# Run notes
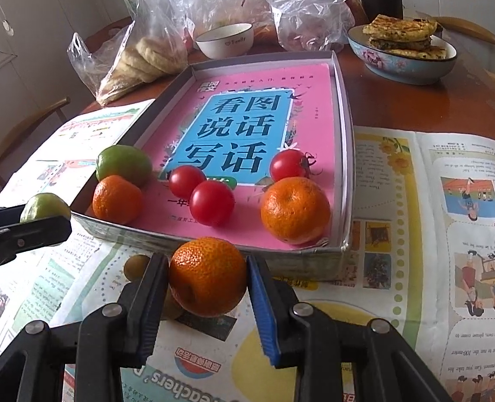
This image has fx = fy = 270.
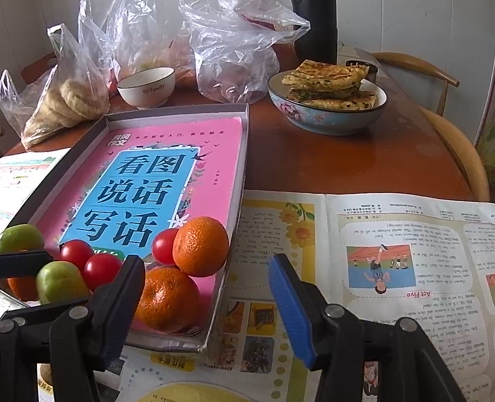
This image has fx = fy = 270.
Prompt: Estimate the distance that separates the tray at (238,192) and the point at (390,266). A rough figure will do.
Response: ~14 centimetres

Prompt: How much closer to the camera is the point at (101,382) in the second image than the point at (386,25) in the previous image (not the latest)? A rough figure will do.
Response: 16 centimetres

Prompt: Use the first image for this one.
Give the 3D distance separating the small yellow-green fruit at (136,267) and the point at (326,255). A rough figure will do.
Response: ~13 centimetres

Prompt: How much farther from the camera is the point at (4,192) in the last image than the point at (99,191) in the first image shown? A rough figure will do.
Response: 10 centimetres

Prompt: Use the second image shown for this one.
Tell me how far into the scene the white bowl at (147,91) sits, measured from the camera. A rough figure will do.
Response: ~40 centimetres

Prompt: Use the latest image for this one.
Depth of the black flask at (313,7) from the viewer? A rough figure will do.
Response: ~42 centimetres

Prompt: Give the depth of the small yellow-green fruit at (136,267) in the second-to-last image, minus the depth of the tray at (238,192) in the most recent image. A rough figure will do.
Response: -4 centimetres

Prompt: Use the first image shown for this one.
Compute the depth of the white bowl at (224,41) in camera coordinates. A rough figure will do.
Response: ~40 centimetres

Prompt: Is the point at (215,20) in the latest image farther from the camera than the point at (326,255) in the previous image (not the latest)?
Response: yes

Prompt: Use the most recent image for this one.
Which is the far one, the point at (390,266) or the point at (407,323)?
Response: the point at (390,266)

